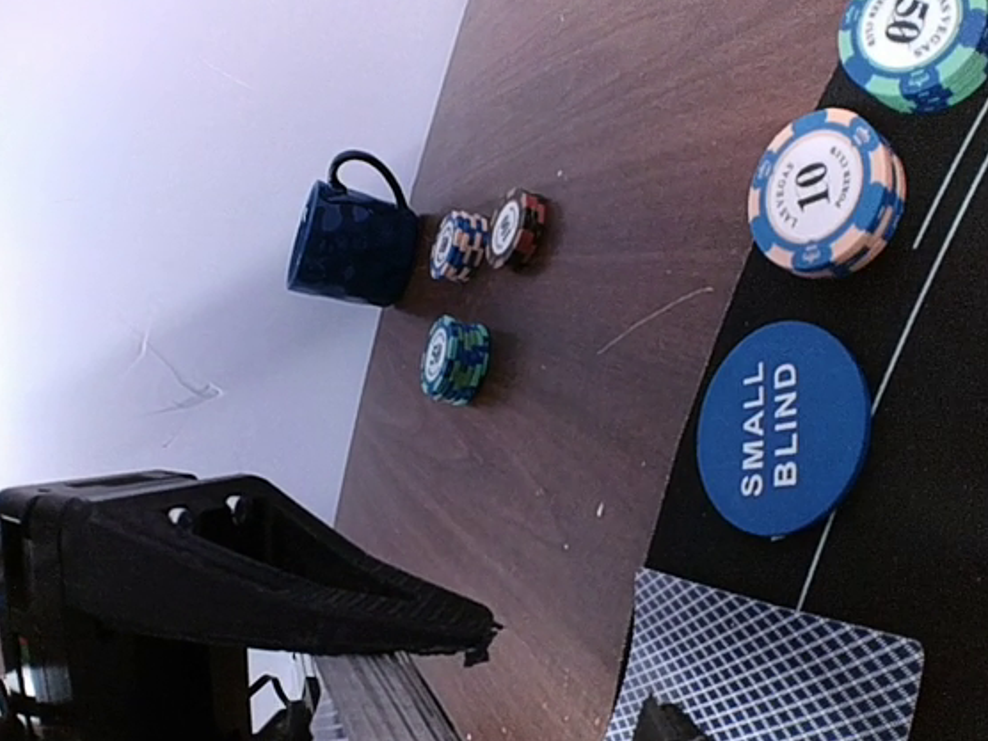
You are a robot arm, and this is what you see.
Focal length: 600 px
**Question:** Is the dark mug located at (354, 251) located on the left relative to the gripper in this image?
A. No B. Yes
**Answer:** B. Yes

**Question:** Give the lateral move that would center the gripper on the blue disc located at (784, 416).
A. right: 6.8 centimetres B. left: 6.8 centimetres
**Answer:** A. right: 6.8 centimetres

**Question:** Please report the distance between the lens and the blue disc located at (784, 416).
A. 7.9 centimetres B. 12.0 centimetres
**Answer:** B. 12.0 centimetres

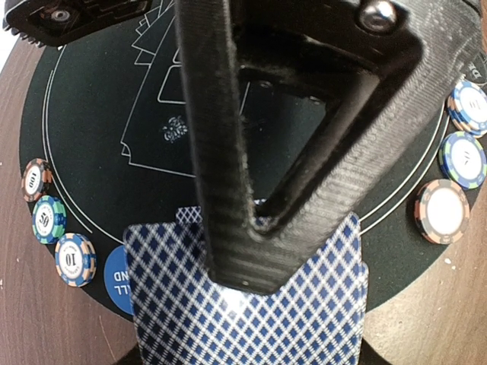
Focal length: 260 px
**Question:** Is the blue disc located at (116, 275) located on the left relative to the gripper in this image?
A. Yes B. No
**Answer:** A. Yes

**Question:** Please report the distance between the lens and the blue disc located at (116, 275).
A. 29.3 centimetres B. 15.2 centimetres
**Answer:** B. 15.2 centimetres

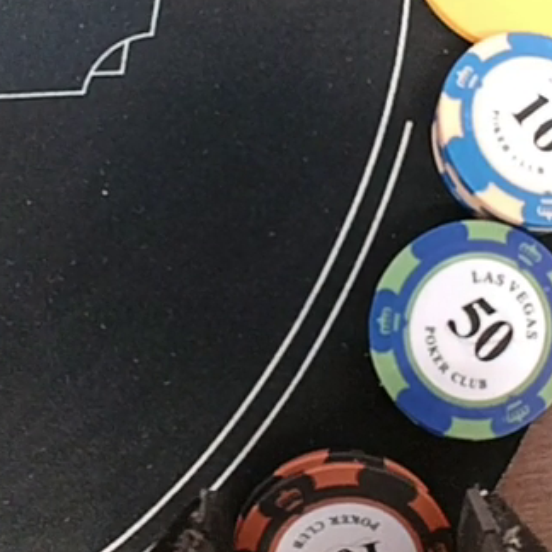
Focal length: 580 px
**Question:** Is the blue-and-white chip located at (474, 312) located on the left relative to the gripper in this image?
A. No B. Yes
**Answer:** A. No

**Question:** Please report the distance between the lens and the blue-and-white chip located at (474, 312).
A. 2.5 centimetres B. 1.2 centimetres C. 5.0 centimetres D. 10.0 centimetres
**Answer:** D. 10.0 centimetres

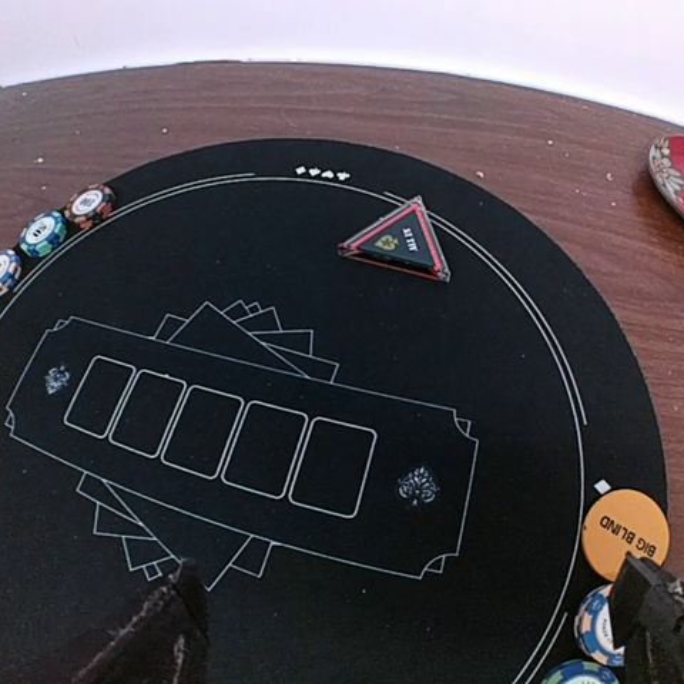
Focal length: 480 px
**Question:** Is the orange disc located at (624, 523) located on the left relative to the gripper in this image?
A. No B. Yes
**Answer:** A. No

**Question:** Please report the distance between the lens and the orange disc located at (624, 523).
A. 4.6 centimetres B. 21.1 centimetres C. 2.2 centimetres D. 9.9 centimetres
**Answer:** B. 21.1 centimetres

